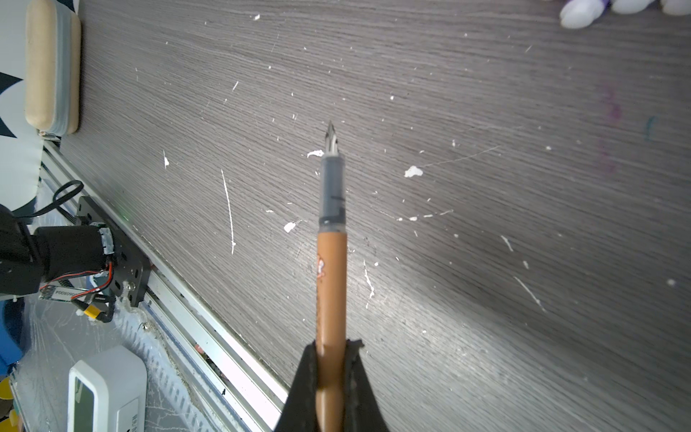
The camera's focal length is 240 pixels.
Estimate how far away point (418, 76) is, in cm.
15.5
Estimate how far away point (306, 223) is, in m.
0.196
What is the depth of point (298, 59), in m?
0.197
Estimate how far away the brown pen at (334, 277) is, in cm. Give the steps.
Physical size ≈ 1.1 cm
Endpoints: (317, 277), (346, 277)
Size in the image = 346 − 317 = 29 px
Depth = focal length × physical size / size in the image = 240 × 1.1 / 29 = 9.1 cm
